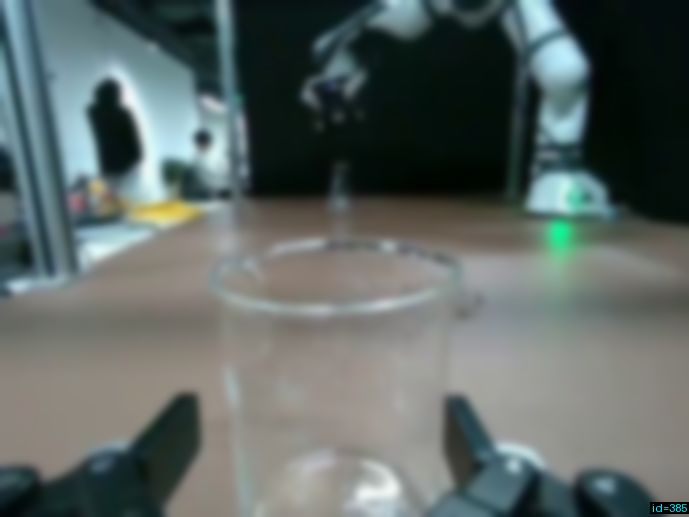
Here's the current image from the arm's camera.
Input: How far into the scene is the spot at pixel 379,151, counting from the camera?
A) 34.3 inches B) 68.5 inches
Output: B
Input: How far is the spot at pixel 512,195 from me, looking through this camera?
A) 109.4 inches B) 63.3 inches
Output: B
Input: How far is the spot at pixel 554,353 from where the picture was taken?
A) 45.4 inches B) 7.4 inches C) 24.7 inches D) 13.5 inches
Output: D
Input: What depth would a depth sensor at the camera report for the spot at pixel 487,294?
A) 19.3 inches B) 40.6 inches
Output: A
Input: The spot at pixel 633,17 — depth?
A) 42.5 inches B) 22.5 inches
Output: A
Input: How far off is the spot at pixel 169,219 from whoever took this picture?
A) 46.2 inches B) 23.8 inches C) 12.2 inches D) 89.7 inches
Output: A
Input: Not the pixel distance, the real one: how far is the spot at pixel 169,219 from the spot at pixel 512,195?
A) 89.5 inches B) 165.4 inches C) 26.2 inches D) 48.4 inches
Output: D
